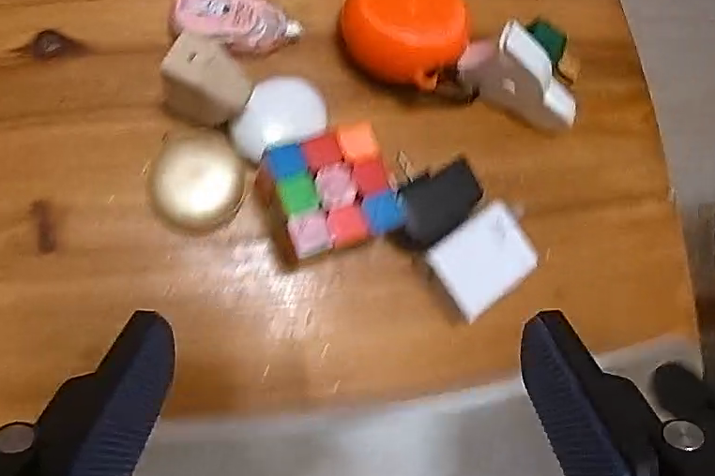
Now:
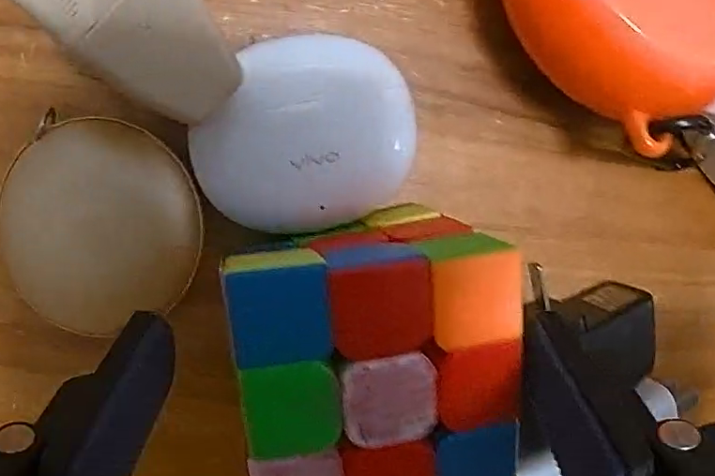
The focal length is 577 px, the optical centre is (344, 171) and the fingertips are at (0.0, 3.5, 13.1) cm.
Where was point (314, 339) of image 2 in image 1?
[301, 165]
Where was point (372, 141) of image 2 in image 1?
[308, 113]
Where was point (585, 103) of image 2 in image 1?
[394, 78]
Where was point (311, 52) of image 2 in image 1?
[274, 86]
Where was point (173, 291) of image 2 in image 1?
[237, 198]
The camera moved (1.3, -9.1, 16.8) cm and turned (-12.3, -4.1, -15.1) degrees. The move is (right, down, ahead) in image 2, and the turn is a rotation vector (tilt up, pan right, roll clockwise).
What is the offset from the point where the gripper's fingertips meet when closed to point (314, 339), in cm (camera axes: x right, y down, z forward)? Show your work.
Match in image 1: (301, 165)
Lens distortion: small
Corrected for the turn = (301, 165) rotated by (12.3, 4.1, 15.1) degrees = (361, 35)
Disparity in y = 35 - 339 = -304 px
Pixels from centre = 35 - 171 = -136 px
Depth = (focal length * move down - pixels from centre * move ahead) / disparity = (577 * (-9.1) - (-136) * 16.8) / (-304) = (-5250.7 - (-2284.8)) / (-304) = -2965.9 / (-304) = 9.8 cm
Right of the camera = (x - centre x) * depth / focal length = (314 - 344) * 9.8 / 577 = -0.5 cm
Down from the camera = (y - centre y) * depth / focal length = (339 - 171) * 9.8 / 577 = 2.9 cm
From the fingertips = (right, down, depth) - fingertips = (-0.5, 2.9, 9.8) - (0.0, 3.5, 13.1) = (-0.5, -0.6, -3.3) cm
Would closing now pinch that exact spot? maybe
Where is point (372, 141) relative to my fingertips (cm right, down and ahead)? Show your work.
Match in image 1: (308, 113)
Lens distortion: small
Corrected for the turn = (308, 113) rotated by (12.3, 4.1, 15.1) degrees = (382, -18)
Disparity in y = -18 - 141 = -159 px
Pixels from centre = -18 - 171 = -189 px
Depth = (focal length * move down - pixels from centre * move ahead) / disparity = (577 * (-9.1) - (-189) * 16.8) / (-159) = (-5250.7 - (-3175.2)) / (-159) = -2075.5 / (-159) = 13.1 cm
Right of the camera = (x - centre x) * depth / focal length = (372 - 344) * 13.1 / 577 = 0.6 cm
Down from the camera = (y - centre y) * depth / focal length = (141 - 171) * 13.1 / 577 = -0.7 cm
From the fingertips = (right, down, depth) - fingertips = (0.6, -0.7, 13.1) - (0.0, 3.5, 13.1) = (0.6, -4.2, 0.0) cm
Would closing now pinch that exact spot? no
